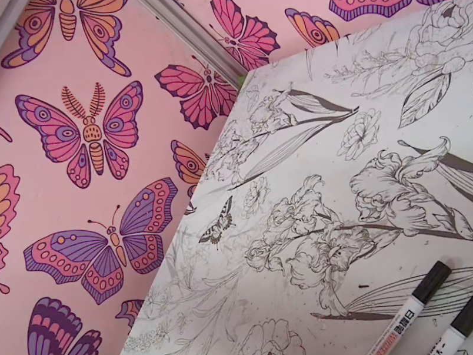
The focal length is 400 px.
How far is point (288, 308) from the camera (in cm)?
44.3
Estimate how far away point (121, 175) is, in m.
0.75
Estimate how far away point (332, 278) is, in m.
0.41
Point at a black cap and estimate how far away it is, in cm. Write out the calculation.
Pixel: (437, 275)
Edge pixels: (418, 299), (445, 264)
Span in the image = √((445 − 418)² + (299 − 264)²) = 44 px
Actual span ≈ 3.4 cm
Distance = focal length × actual span / span in the image = 400 × 3.4 / 44 = 30.9 cm
